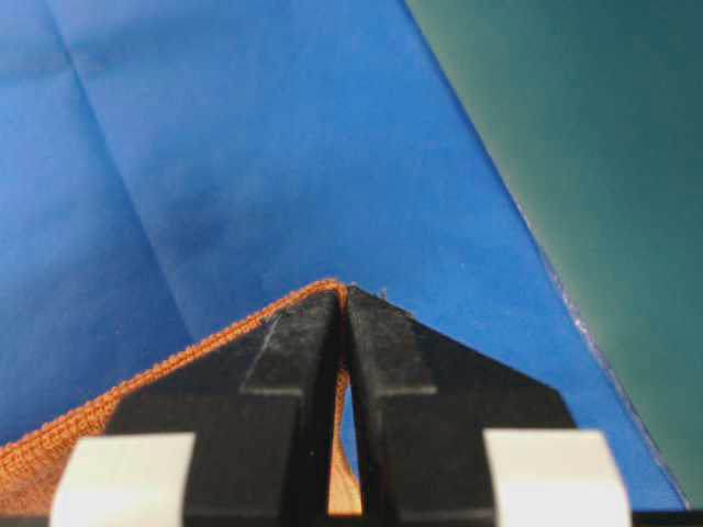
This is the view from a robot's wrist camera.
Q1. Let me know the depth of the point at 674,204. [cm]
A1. 36.9 centimetres

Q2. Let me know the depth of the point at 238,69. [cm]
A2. 36.5 centimetres

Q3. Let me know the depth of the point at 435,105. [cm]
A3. 37.2 centimetres

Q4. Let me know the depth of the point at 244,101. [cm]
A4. 35.9 centimetres

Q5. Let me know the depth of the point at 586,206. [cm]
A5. 36.1 centimetres

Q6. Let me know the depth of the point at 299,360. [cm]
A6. 10.1 centimetres

